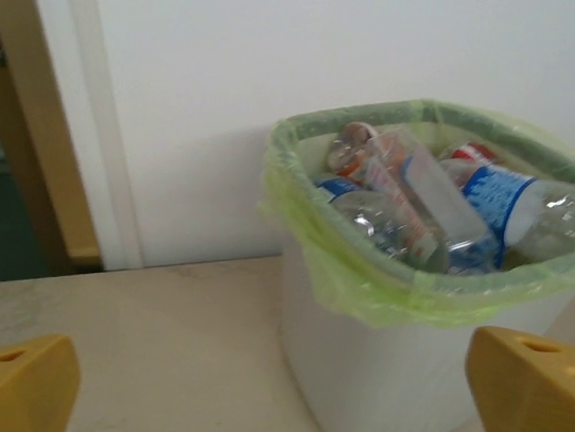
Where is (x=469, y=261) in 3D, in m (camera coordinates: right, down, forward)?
(0.134, 0.033, 0.314)

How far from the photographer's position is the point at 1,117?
1.074 metres

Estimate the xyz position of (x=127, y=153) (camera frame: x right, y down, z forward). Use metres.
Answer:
(-0.222, -0.087, 0.559)

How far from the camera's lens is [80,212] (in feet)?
1.950

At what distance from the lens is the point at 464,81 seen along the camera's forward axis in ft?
1.927

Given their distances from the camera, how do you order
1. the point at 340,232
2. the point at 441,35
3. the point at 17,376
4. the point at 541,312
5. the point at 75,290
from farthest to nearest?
the point at 75,290, the point at 441,35, the point at 541,312, the point at 340,232, the point at 17,376

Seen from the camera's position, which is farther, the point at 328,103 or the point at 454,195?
the point at 328,103

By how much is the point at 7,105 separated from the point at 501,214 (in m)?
1.210

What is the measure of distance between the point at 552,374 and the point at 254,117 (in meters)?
0.525

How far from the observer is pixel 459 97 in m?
0.602

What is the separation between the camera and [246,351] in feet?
1.789

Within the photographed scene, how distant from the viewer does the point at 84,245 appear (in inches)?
24.81

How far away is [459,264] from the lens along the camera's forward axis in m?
0.315

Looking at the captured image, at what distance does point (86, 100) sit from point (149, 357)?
33.6 centimetres

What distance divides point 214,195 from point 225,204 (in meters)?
0.023

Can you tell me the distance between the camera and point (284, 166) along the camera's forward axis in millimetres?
336

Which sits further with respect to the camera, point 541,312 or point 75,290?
point 75,290

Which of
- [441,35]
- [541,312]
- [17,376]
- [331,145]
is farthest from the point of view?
[441,35]

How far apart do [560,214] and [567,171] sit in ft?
0.226

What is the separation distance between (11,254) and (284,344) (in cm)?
163.0

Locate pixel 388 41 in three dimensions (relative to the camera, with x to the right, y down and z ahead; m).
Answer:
(0.131, -0.226, 0.532)

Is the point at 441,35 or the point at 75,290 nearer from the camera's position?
the point at 441,35

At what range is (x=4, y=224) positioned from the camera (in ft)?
5.941
